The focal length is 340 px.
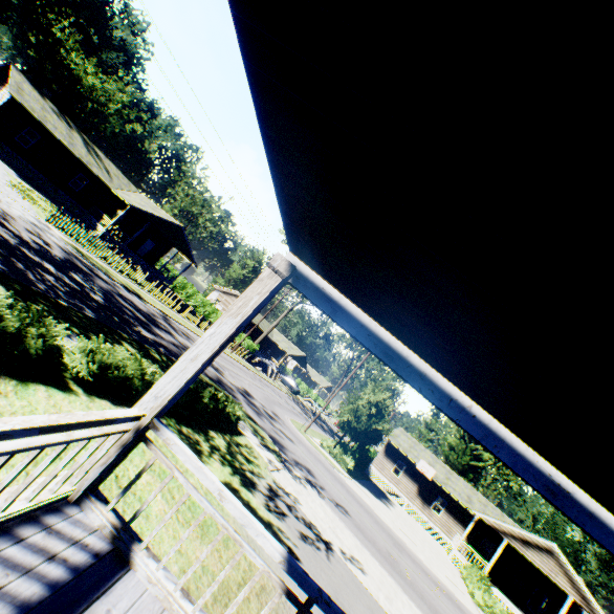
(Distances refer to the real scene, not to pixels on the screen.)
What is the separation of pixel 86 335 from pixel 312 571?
8857 mm

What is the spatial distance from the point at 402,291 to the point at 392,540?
2079cm

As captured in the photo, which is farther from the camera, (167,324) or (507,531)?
(507,531)

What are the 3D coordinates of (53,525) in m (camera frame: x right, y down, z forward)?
(-2.29, 1.99, 3.14)

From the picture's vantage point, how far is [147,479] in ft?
21.5

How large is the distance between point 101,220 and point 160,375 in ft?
100.0

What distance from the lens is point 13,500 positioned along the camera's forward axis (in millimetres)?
2743

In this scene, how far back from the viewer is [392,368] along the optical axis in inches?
148

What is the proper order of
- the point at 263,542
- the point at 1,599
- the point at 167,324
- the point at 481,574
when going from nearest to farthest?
the point at 1,599 → the point at 263,542 → the point at 167,324 → the point at 481,574

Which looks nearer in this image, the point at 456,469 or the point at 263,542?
the point at 263,542

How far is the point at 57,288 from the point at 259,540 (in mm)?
12166

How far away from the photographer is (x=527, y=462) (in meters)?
3.45

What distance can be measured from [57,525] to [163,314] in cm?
2281

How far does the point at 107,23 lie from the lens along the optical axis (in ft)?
223

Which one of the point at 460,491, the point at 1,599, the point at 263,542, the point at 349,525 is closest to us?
the point at 1,599

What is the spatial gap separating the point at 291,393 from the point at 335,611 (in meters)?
52.6

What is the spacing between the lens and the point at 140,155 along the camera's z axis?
77.5 meters

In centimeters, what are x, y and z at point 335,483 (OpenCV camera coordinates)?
(174, 1037, 1975)

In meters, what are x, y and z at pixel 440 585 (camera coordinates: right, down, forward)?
(7.21, 14.93, 17.95)

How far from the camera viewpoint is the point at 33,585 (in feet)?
8.55

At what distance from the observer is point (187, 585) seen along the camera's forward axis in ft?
16.7

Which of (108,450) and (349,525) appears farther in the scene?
(349,525)

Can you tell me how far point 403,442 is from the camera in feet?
127
